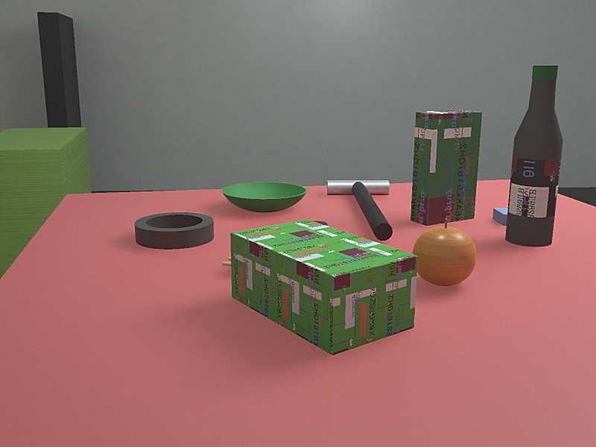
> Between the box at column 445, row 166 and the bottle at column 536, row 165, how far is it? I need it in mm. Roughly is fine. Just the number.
148
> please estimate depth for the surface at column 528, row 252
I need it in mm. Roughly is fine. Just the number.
814
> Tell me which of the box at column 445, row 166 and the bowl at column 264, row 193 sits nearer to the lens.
box
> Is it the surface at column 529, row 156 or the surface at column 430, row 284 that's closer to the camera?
surface at column 430, row 284
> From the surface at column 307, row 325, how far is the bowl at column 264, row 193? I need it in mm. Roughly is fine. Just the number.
567
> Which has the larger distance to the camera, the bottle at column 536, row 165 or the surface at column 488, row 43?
surface at column 488, row 43
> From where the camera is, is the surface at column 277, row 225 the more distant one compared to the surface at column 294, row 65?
No
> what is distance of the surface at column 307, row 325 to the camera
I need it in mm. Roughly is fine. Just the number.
550
